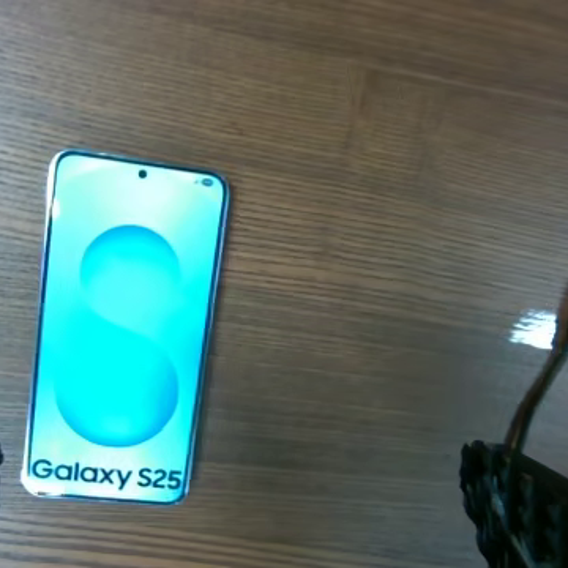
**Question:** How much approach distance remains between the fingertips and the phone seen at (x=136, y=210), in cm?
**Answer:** It's 12.5 centimeters.

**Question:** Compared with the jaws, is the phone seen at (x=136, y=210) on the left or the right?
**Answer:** The phone seen at (x=136, y=210)? left.

